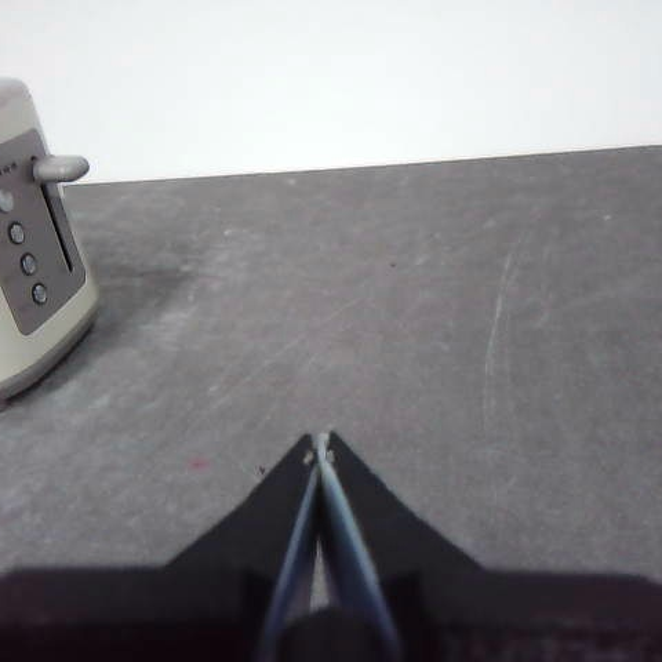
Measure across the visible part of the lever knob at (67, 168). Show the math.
True size ≈ 3.2 cm
Edges: (33, 168), (88, 168)
Size in pixels = 88 − 33 = 55 px
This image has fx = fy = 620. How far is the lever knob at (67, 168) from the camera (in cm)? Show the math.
Distance from the camera = focal length × true size ÷ size in pixels = 620 × 3.2 ÷ 55 = 36.1 cm
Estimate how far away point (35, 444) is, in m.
0.364
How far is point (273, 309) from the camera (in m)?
0.476
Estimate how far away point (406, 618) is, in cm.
6.3
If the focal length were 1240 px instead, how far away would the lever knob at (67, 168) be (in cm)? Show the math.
Distance from the camera = focal length × true size ÷ size in pixels = 1240 × 3.2 ÷ 55 = 72.1 cm
